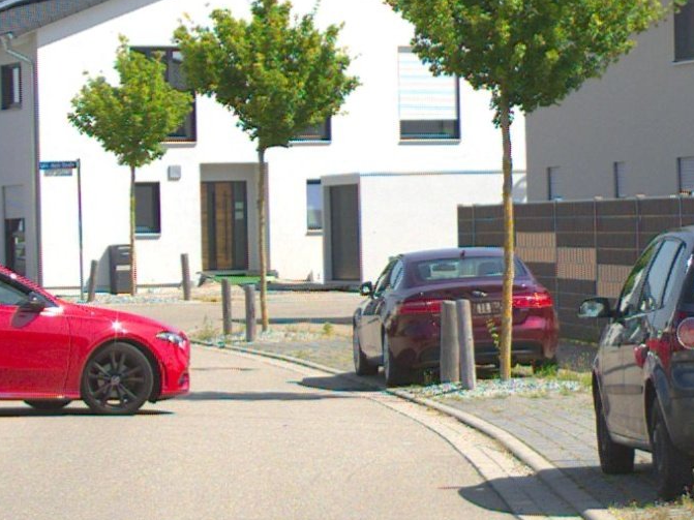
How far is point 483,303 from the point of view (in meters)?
35.9

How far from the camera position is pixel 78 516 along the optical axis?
18531 mm

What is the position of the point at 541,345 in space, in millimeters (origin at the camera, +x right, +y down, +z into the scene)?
(1927, 842, 35115)

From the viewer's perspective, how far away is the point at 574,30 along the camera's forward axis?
3426 centimetres

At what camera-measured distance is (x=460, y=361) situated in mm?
37483

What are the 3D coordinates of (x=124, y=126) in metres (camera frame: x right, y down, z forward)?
(-4.60, -2.74, 73.40)

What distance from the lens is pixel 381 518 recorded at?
1859 centimetres

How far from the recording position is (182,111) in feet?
238

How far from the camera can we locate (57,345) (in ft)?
99.3

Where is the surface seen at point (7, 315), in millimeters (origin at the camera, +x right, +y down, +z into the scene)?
(-2884, 475, 30119)

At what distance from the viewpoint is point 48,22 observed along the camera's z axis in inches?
3130

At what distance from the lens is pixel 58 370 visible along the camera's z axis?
3031 centimetres
